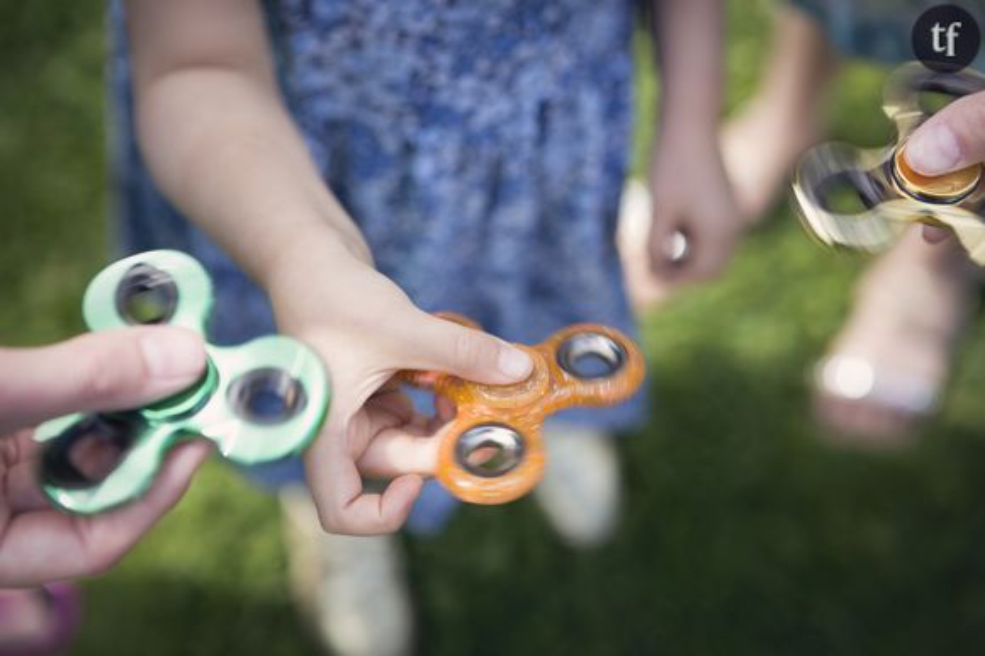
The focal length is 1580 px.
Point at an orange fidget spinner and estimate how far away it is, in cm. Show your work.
Position in the image: (523, 407)
Edge pixels: (437, 473), (625, 337)
Span in the image = √((625 - 437)² + (473 - 337)²) = 232 px
Physical span ≈ 6.6 cm
Depth = focal length · physical span / span in the image = 1580 · 6.6 / 232 = 44.9 cm
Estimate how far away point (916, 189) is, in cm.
45.2
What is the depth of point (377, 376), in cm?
43.5
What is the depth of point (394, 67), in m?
0.548
